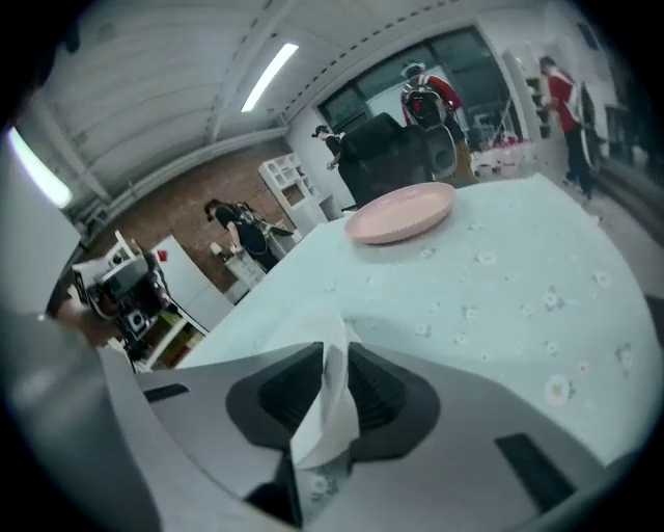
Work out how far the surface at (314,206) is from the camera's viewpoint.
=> ~119.6 inches.
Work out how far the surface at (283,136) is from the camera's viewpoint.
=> ~125.5 inches.
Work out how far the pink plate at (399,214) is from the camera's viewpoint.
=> ~13.2 inches.
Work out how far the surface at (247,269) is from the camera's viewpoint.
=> ~88.2 inches.
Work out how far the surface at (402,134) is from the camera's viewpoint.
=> ~23.1 inches.
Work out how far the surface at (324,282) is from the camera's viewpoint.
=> ~11.3 inches.
